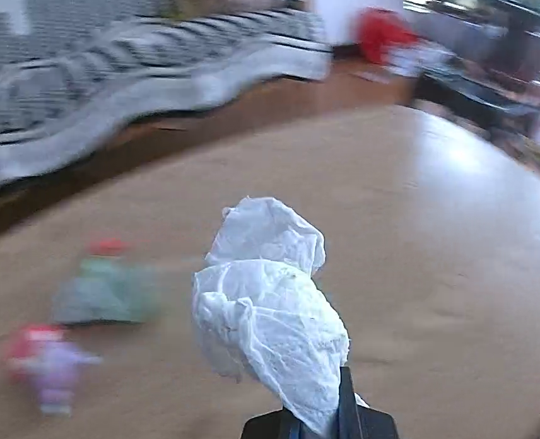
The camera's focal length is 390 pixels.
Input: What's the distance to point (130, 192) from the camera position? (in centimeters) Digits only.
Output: 50.4
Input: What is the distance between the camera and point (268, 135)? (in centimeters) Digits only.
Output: 59.2
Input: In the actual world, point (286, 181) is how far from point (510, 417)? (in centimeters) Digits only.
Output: 37.0
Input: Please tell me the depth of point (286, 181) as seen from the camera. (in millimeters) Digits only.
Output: 497
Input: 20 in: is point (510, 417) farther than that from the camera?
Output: no
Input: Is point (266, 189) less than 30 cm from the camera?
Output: no
